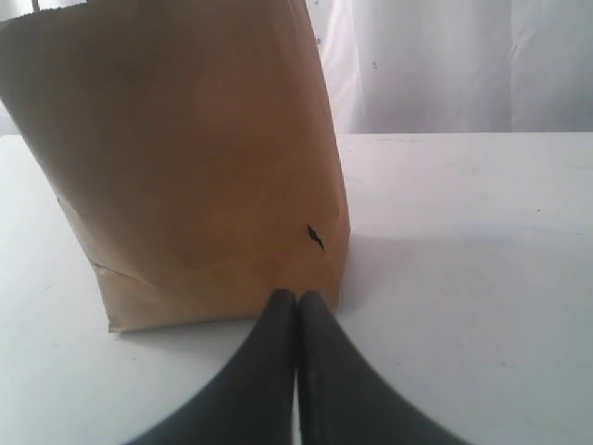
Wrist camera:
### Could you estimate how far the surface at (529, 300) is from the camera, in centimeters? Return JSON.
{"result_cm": 35.1}

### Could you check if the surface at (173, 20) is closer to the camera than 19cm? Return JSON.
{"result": false}

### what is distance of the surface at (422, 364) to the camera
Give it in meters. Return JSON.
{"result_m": 0.314}

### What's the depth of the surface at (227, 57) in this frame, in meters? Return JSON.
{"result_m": 0.280}

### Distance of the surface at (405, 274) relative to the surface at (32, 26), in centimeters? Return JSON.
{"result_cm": 33.0}

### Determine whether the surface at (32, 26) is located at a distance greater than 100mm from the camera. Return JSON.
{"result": true}

